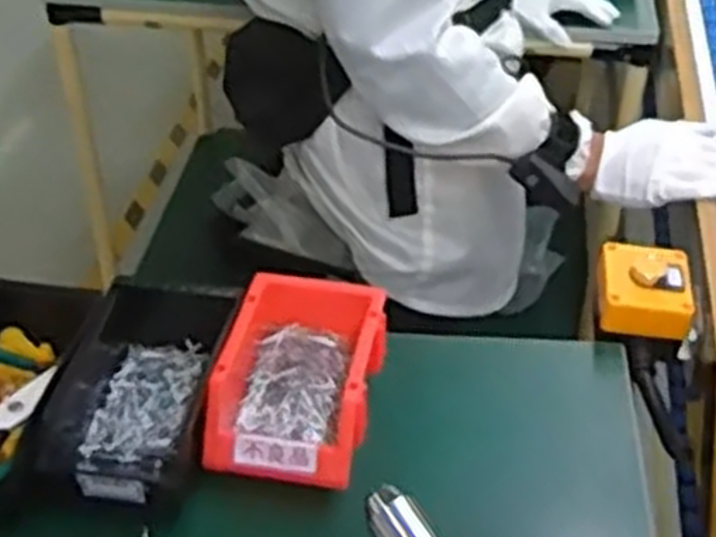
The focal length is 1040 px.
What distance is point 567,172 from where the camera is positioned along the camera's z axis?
3.444 ft

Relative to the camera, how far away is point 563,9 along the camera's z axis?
136.6 centimetres

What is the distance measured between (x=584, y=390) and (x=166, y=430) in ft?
1.112

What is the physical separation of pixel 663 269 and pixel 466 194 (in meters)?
0.309

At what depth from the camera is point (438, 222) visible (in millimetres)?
1149

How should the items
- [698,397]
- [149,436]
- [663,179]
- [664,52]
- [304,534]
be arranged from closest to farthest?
1. [304,534]
2. [149,436]
3. [698,397]
4. [663,179]
5. [664,52]

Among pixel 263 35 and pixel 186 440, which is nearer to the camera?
pixel 186 440

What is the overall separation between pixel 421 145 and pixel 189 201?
1229mm

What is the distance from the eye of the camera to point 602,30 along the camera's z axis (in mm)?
1381

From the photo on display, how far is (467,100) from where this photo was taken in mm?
974

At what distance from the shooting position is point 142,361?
0.865 m

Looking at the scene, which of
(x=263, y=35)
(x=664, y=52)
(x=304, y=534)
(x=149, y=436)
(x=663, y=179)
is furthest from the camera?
(x=664, y=52)

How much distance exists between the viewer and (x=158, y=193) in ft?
8.432

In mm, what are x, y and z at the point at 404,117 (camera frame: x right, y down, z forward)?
(45, -145, 991)

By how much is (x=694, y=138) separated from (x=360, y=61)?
373 millimetres

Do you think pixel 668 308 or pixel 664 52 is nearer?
pixel 668 308

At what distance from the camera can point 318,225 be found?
6.372ft

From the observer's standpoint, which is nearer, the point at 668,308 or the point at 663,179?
the point at 668,308

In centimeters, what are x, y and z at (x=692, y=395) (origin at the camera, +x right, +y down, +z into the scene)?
(29.8, 11.3, 91.6)

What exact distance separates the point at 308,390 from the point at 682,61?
74.3 cm

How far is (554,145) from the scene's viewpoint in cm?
104.1

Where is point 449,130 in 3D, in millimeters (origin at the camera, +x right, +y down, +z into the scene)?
(89, -134, 993)

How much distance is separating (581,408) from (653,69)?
69.5 centimetres
